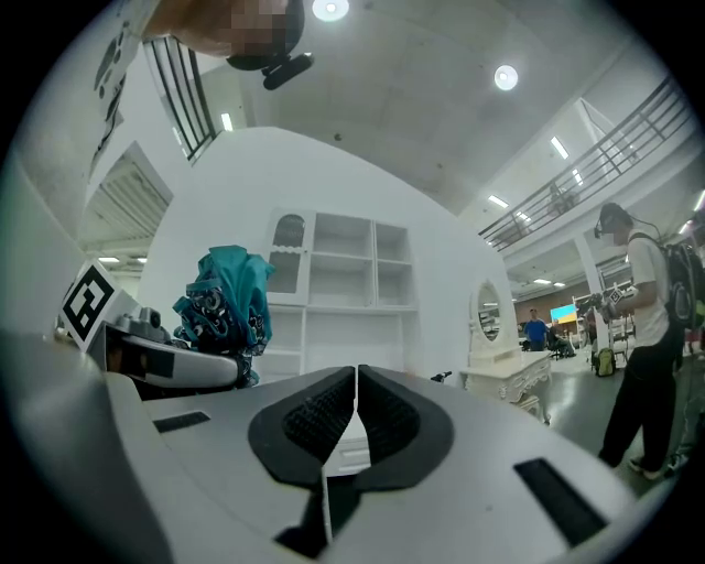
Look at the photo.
distance camera to point (419, 179) (m) = 3.98
point-to-point distance point (248, 238)–point (416, 138) (m) = 4.37
estimated depth of point (251, 236) (m) = 0.95
depth reading for point (295, 176) (m) = 1.23
